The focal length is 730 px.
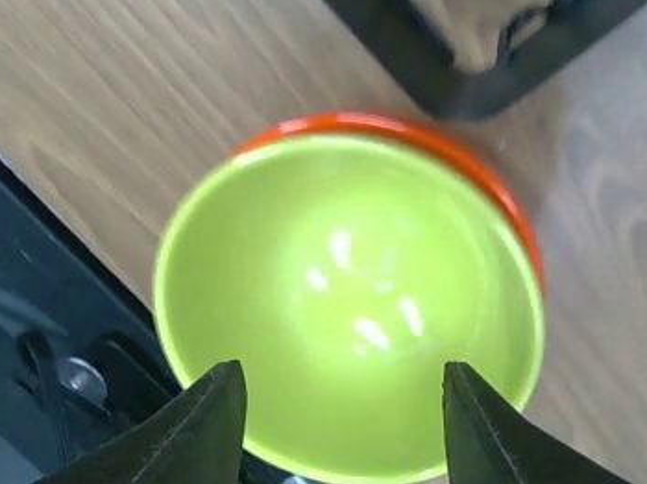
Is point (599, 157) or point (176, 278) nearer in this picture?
point (176, 278)

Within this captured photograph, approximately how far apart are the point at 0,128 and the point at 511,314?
218 mm

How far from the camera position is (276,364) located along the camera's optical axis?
24.1cm

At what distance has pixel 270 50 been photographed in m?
0.26

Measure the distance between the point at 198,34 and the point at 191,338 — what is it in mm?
110

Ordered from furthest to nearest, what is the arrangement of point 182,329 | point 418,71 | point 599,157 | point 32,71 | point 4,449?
point 4,449, point 32,71, point 599,157, point 182,329, point 418,71

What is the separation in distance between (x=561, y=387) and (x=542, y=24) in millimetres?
149

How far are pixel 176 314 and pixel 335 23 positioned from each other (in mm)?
110

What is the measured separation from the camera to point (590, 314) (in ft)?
0.88

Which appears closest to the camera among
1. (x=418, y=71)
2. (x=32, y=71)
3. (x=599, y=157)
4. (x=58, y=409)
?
(x=418, y=71)

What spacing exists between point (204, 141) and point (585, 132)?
0.454 feet

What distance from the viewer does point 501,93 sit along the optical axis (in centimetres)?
18.3

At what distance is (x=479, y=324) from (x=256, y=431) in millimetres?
78

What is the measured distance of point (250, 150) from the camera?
195 mm

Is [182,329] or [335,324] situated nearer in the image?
[182,329]

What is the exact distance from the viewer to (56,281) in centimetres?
33.3

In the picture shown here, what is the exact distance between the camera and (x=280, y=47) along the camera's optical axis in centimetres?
25.5

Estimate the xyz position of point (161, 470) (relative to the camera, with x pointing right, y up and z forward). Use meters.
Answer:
(-0.020, -0.028, 0.090)

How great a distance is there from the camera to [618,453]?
29.5 centimetres

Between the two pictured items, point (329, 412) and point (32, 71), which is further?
point (32, 71)

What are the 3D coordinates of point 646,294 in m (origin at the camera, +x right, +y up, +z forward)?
(0.119, -0.019, 0.259)

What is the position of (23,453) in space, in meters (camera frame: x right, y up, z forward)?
(-0.161, -0.114, 0.393)

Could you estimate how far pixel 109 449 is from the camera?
0.10 metres
